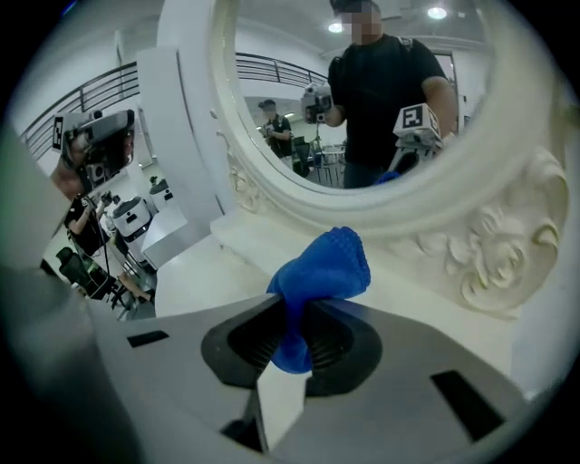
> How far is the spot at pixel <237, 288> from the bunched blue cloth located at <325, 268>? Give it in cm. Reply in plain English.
Measured point to point, the spot at pixel <237, 288> and the bunched blue cloth located at <325, 268> are 30.3 cm apart.
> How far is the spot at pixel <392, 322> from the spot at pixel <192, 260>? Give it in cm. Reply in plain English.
Measured point to point, the spot at pixel <392, 322> and the spot at pixel <192, 260> are 57.7 cm apart.
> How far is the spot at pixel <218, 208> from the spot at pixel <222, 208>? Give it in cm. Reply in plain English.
Measured point to point, the spot at pixel <218, 208> and the spot at pixel <222, 208> are 2.6 cm apart.
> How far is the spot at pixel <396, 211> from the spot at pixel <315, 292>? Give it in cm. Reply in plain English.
Measured point to point, the spot at pixel <396, 211> and the spot at pixel <315, 292> are 11.9 cm apart.
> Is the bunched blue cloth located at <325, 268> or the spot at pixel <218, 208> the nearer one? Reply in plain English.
Of the spot at pixel <218, 208> and the bunched blue cloth located at <325, 268>, the one nearer the lens is the bunched blue cloth located at <325, 268>.
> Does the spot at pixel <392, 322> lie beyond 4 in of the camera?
no
